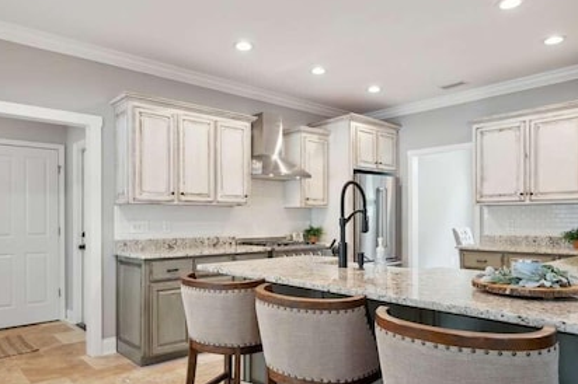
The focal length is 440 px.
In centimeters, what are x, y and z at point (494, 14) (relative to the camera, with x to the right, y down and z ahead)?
(151, -129, 337)

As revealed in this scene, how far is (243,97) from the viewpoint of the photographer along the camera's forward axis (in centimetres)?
517

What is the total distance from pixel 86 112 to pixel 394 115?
3.90 meters

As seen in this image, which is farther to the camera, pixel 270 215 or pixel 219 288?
pixel 270 215

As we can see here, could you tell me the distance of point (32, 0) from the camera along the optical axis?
3075mm

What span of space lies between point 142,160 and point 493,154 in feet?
11.9

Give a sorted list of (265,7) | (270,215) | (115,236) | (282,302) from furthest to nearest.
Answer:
1. (270,215)
2. (115,236)
3. (265,7)
4. (282,302)

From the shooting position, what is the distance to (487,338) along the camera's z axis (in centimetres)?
117

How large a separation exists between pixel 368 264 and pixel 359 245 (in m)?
2.57

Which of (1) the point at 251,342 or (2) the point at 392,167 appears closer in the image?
(1) the point at 251,342

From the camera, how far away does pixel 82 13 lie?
10.7ft

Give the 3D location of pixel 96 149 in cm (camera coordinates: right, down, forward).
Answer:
(-175, -38, 396)

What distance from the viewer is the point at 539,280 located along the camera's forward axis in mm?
1681

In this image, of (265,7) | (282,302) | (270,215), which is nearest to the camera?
(282,302)

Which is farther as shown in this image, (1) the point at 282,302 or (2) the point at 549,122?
(2) the point at 549,122

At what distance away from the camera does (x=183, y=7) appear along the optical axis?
127 inches

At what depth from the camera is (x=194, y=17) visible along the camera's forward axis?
3369 millimetres

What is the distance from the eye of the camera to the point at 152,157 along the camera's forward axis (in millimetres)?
3983

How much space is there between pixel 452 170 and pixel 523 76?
2.23 meters

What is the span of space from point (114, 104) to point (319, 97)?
2.55m

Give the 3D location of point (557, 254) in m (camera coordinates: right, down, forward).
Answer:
(2.49, 0.59, 4.15)

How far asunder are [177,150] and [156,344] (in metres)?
1.76

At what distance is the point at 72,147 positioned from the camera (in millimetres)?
5178
